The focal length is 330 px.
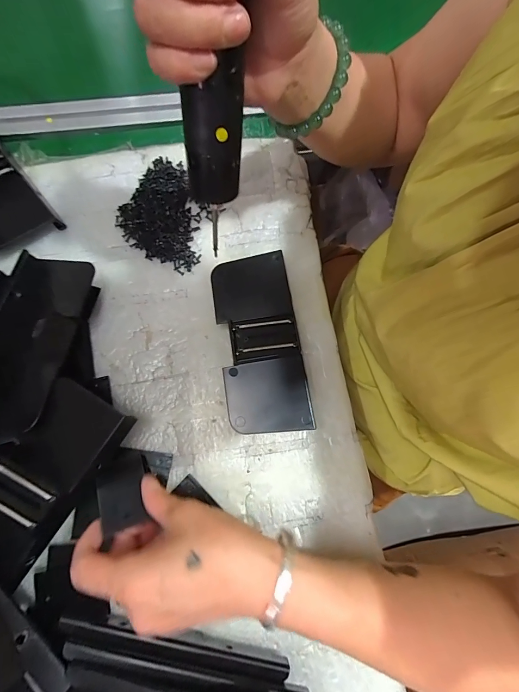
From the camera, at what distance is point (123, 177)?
354 mm

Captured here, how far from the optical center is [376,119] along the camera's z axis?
0.954 ft

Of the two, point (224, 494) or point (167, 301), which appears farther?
point (167, 301)

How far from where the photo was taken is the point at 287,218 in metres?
0.344

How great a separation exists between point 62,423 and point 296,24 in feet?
0.981

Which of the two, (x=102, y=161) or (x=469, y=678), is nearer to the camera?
(x=469, y=678)

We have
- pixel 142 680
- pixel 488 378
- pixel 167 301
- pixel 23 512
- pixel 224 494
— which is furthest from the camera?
pixel 167 301

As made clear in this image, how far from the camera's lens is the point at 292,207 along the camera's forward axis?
1.145ft

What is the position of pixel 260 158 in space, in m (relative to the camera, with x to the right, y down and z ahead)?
(0.001, -0.206, 0.364)

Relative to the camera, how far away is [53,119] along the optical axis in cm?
38.1

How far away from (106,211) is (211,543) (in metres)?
0.323

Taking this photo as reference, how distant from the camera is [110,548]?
0.775ft

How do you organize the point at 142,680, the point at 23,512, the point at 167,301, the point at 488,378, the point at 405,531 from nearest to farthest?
1. the point at 488,378
2. the point at 142,680
3. the point at 23,512
4. the point at 167,301
5. the point at 405,531

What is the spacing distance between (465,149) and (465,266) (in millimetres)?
64

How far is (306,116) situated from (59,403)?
0.942 feet

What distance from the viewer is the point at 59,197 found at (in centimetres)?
34.9

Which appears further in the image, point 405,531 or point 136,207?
point 405,531

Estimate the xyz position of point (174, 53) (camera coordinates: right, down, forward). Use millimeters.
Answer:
(-39, -134, 152)

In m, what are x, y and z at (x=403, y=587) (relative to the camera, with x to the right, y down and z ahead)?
(0.094, 0.157, 0.215)

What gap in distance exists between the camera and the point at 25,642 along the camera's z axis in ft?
0.706

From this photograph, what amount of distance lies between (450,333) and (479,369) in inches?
1.06

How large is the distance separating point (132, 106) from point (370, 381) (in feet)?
1.372

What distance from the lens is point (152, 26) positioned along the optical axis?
14.4 centimetres
